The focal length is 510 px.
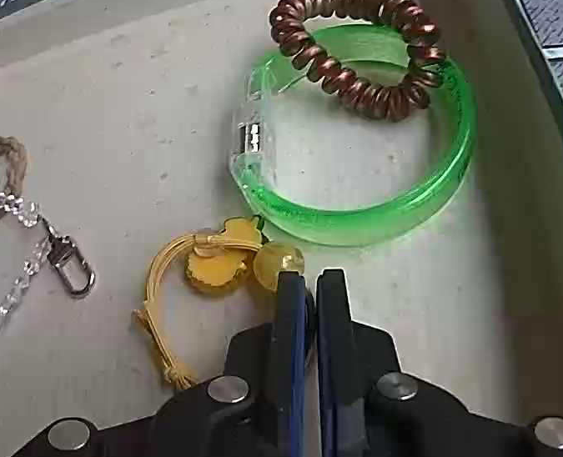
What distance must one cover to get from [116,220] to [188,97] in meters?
0.05

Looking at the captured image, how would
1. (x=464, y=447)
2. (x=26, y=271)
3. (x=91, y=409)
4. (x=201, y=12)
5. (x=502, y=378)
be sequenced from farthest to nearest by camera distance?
(x=201, y=12), (x=26, y=271), (x=91, y=409), (x=502, y=378), (x=464, y=447)

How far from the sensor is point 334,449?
73 mm

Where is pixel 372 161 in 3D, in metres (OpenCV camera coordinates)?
(0.027, -0.020, 0.150)

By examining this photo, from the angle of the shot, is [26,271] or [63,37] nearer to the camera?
[26,271]

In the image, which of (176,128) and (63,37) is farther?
(63,37)

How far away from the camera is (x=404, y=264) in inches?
5.26

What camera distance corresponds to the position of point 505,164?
0.14 meters

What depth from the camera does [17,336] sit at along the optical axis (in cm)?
15.8

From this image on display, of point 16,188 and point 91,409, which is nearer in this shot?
point 91,409

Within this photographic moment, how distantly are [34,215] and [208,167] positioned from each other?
73 mm

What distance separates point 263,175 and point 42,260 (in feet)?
0.29

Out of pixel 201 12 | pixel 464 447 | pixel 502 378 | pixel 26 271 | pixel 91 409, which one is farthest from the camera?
pixel 201 12

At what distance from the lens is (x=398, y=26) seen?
5.61 inches

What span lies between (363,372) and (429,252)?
5.4 centimetres

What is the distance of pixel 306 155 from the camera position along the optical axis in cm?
15.7

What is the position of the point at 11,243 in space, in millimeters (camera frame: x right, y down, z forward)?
(-103, 8, 177)

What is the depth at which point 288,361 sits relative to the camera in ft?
0.30

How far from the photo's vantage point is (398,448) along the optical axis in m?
0.07

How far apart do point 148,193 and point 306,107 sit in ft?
0.20

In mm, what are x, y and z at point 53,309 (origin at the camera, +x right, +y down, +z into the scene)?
(-76, 29, 159)

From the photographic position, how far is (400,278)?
0.13m

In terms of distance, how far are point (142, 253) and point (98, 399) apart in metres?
0.05
